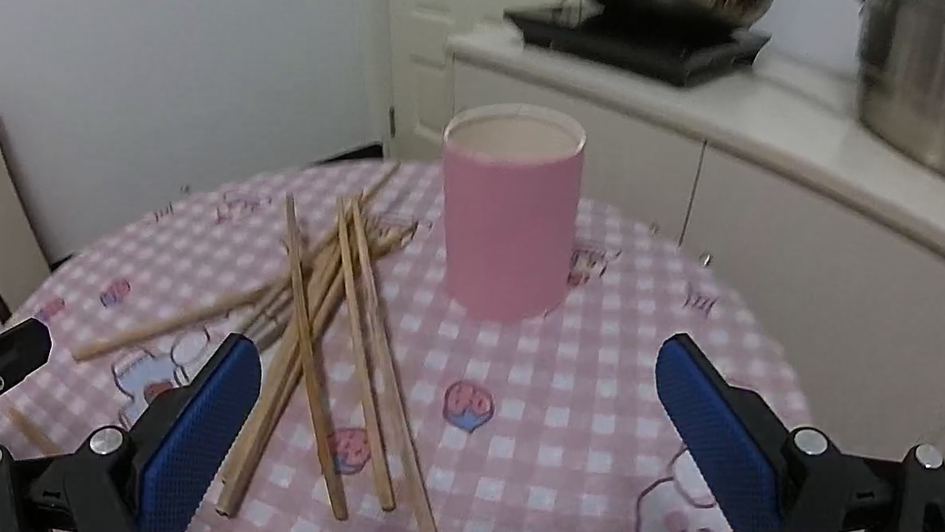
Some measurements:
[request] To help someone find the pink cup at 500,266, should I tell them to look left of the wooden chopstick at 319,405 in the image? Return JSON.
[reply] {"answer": "no"}
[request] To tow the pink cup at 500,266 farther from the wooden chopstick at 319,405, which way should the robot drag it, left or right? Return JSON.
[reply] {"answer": "right"}
